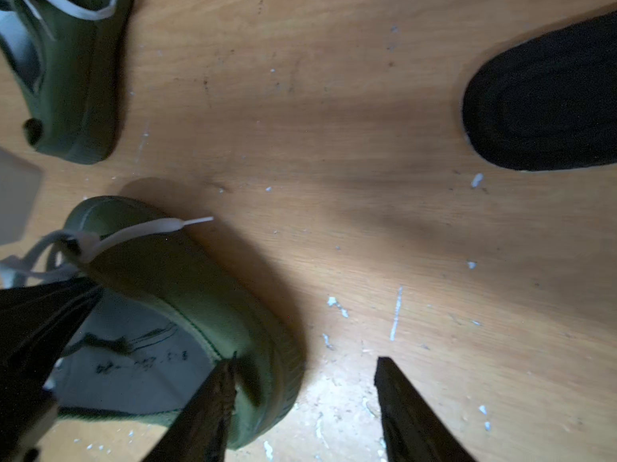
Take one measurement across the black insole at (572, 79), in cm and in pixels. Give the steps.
Actual size ~ 6.5 cm
Edges: (564, 28), (588, 166)
Apparent size = sqrt((588 - 564)**2 + (166 - 28)**2) = 140 px
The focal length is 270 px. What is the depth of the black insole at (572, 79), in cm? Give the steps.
Distance = focal length * actual size / apparent size = 270 * 6.5 / 140 = 12.5 cm
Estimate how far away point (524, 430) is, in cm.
13.4
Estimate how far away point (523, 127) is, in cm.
14.0
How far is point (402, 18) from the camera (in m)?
0.174
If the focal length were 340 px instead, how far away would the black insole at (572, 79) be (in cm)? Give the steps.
Distance = focal length * actual size / apparent size = 340 * 6.5 / 140 = 15.8 cm
